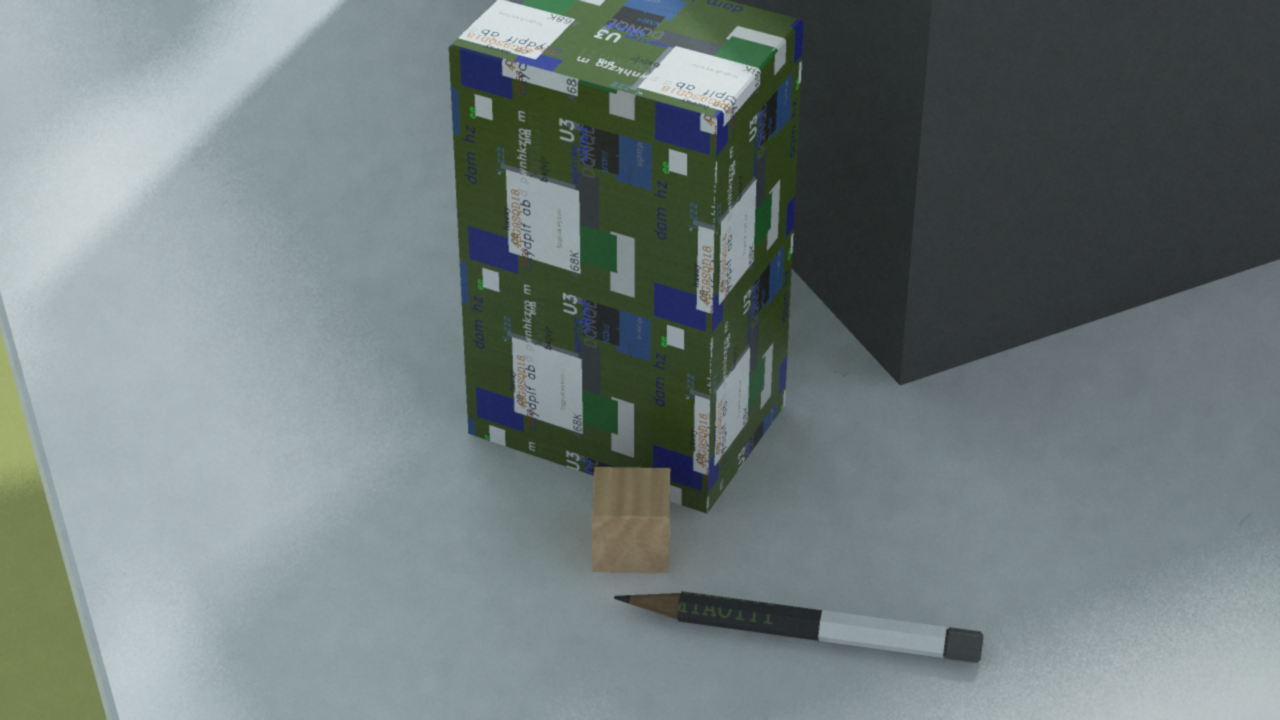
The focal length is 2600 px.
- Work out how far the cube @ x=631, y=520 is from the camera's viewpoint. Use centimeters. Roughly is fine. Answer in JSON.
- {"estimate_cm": 84}
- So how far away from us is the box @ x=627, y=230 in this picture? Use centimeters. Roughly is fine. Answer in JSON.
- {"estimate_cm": 82}
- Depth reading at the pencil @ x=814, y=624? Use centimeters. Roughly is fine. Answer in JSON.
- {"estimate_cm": 82}
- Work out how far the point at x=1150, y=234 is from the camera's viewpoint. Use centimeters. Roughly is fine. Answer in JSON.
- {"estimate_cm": 94}
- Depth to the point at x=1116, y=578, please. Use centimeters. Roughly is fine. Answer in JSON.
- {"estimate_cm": 85}
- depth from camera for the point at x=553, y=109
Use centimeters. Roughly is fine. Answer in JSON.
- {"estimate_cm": 80}
